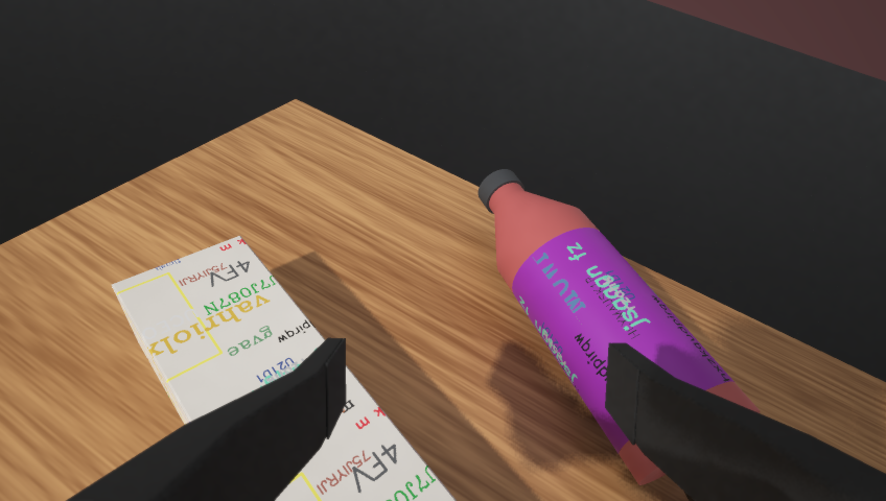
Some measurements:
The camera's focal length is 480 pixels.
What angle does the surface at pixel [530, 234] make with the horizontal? 45°
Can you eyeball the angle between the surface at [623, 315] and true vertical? 67°
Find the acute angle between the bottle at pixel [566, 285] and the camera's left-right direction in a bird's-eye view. 66°
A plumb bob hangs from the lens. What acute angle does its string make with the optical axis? 46°
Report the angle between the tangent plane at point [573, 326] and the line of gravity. 25°
